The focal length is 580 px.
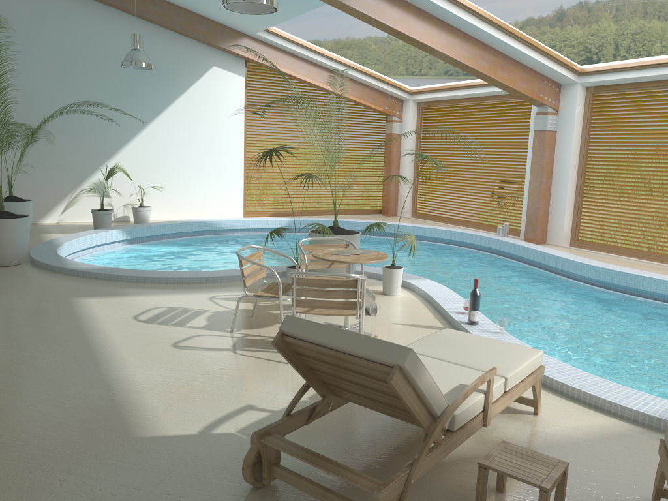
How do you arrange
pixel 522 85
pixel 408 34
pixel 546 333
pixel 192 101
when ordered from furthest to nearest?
pixel 192 101 > pixel 522 85 > pixel 408 34 > pixel 546 333

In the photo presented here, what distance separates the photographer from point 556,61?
10193 mm

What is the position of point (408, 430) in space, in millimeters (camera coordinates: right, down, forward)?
(448, 1081, 3468)

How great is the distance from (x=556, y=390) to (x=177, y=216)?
1042 cm

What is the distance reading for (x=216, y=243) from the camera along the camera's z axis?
460 inches

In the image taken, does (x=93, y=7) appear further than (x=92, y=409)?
Yes

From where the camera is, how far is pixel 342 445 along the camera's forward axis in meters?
3.26

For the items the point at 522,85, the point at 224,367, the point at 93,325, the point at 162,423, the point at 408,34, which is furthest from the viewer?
the point at 522,85

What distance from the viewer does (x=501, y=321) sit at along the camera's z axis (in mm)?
5159

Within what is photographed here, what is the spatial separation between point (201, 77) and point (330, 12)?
8.98 meters

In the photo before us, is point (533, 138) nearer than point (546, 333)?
No

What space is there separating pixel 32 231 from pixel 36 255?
3001mm

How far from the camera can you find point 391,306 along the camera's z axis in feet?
20.7

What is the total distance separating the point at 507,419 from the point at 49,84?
1108 cm

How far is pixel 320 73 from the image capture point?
45.5 ft

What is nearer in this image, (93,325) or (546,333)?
(93,325)

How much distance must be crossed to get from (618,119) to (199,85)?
28.1 feet

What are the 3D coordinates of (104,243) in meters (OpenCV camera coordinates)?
(-4.20, -0.13, 10.57)

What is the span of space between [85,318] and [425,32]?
22.2 ft

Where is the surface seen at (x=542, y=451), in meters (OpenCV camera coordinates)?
(1.18, 1.14, 3.28)

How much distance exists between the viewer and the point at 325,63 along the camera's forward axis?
1360 centimetres

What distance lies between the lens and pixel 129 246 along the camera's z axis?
11.0m

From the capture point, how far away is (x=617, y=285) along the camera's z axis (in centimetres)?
861
